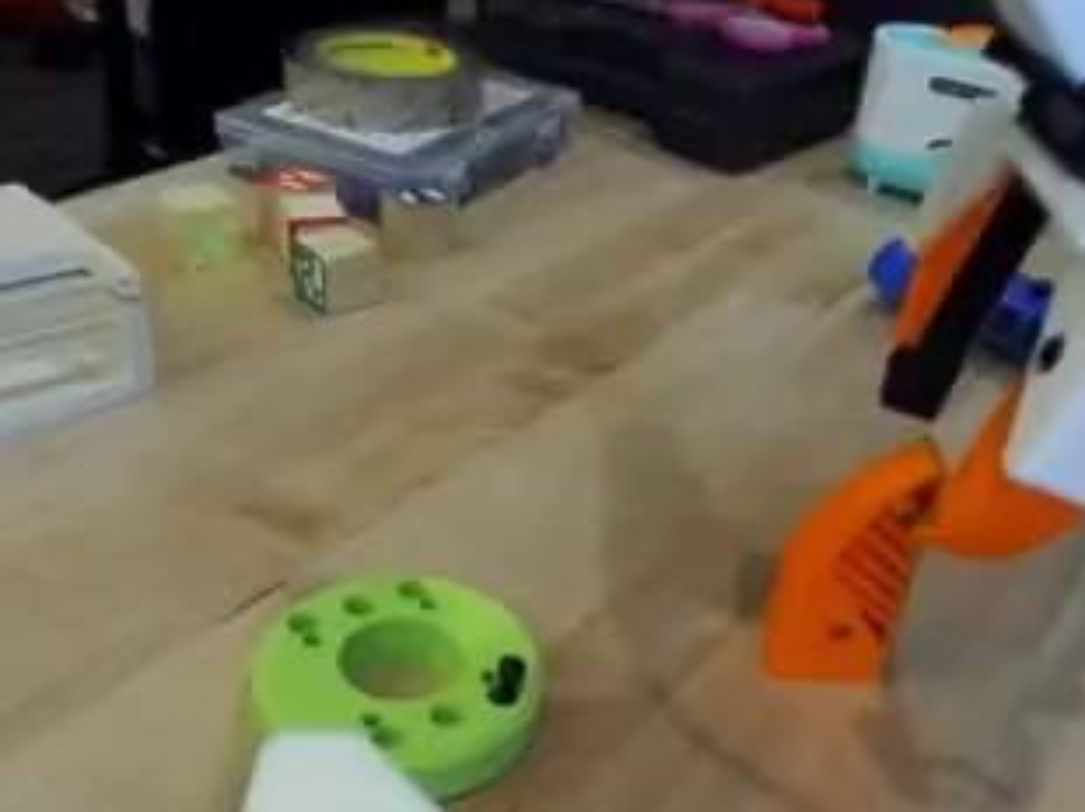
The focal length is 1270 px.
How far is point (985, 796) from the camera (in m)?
0.400
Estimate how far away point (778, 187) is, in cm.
80.6
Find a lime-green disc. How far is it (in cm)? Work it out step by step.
Location: (393, 656)
Edges: (278, 623), (532, 724)
Size in pixels = √((532 - 278)² + (724 - 623)²) = 273 px
True size ≈ 8.6 cm
Depth = focal length · true size / size in pixels = 1270 · 8.6 / 273 = 40.0 cm
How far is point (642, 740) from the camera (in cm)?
40.2
